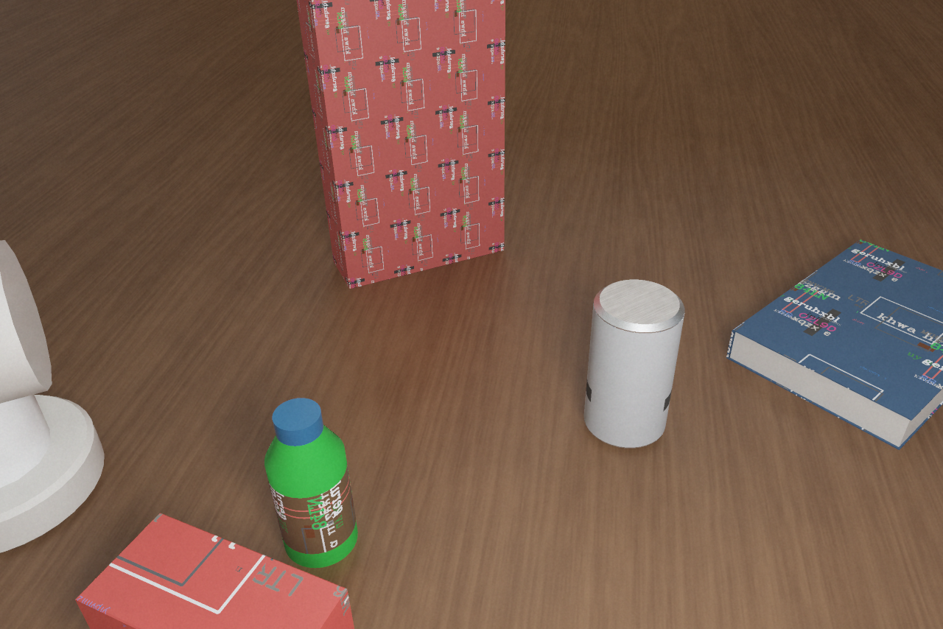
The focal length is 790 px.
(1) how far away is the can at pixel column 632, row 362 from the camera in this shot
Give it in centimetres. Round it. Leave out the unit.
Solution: 57
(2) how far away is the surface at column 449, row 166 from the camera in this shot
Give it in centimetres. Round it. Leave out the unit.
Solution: 79
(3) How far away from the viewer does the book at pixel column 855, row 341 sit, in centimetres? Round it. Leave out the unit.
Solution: 68
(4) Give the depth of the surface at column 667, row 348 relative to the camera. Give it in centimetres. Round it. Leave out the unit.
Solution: 57
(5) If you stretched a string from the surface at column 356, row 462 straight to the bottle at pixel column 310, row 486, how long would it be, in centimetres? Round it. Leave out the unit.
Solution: 13
